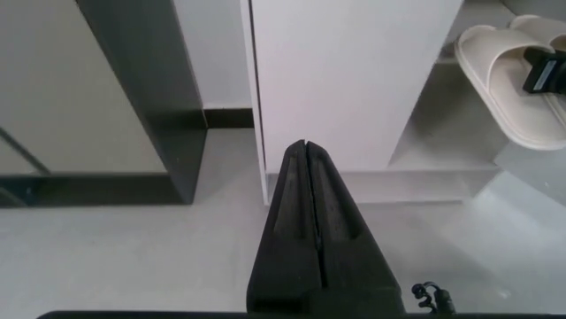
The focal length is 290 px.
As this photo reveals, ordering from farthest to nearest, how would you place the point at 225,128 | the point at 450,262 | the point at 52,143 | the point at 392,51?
1. the point at 225,128
2. the point at 450,262
3. the point at 52,143
4. the point at 392,51

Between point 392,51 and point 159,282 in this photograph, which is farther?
point 159,282

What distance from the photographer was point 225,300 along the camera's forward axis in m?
0.51

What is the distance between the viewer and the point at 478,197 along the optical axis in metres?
0.63

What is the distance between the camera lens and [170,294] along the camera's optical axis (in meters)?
0.52

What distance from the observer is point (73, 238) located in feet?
1.88

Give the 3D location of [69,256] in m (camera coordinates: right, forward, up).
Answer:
(-0.411, 0.554, -0.178)

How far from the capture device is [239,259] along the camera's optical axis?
0.55 m

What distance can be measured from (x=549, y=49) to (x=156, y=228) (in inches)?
25.64

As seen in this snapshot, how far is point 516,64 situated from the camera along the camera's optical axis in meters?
0.34

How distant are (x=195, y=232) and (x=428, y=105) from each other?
1.760 feet

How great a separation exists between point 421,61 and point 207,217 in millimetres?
468

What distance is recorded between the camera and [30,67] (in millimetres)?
343

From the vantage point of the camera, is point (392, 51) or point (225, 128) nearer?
point (392, 51)

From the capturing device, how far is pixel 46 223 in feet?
1.93

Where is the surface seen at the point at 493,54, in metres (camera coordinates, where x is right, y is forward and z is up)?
(0.234, 0.322, 0.121)

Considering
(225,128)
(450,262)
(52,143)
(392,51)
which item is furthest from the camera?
(225,128)

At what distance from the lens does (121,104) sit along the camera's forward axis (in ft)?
1.27

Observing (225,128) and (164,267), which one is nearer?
(164,267)

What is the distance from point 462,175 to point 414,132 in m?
0.16

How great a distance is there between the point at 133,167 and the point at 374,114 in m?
0.40

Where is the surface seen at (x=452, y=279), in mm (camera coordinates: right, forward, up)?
(312, 536, -214)

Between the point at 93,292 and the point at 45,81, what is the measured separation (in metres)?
0.38
